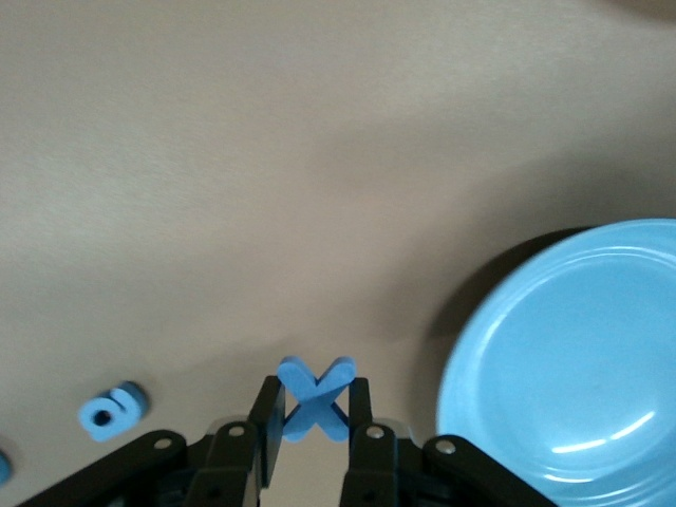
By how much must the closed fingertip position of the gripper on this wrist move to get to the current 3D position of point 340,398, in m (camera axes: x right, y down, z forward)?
(0.010, 0.007, 0.036)

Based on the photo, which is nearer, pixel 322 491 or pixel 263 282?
pixel 263 282

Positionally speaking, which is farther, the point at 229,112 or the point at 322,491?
the point at 322,491

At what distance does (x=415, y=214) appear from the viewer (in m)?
0.213

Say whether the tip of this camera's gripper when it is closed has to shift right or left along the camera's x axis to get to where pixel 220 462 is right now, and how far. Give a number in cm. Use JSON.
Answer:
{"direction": "left", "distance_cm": 1.9}

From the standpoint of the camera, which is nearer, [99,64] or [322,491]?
[99,64]

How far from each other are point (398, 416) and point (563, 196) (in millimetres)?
152

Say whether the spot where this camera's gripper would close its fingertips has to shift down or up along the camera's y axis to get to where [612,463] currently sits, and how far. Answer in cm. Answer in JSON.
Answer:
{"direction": "down", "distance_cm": 6.3}

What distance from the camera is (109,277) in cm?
21.2

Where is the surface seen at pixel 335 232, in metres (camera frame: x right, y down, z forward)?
(-0.003, -0.013, 0.213)

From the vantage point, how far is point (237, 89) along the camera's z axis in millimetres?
195

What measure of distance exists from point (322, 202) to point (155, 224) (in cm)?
8.6

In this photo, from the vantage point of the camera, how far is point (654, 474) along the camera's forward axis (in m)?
0.250

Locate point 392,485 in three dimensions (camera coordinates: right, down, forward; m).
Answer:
(0.011, 0.050, 0.089)

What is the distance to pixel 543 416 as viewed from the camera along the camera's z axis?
237 mm

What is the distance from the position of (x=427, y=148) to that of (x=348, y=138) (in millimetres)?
40

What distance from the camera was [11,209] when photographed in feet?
0.666

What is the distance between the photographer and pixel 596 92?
0.204 meters

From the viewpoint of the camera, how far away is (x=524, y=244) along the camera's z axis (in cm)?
21.9

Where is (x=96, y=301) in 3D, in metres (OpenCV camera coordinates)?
(-0.130, 0.023, 0.215)

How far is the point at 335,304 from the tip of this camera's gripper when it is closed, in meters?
0.068

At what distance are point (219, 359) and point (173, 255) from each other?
0.205 feet

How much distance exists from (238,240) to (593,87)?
0.640ft

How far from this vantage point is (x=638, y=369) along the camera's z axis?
0.233 metres

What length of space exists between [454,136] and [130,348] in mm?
205
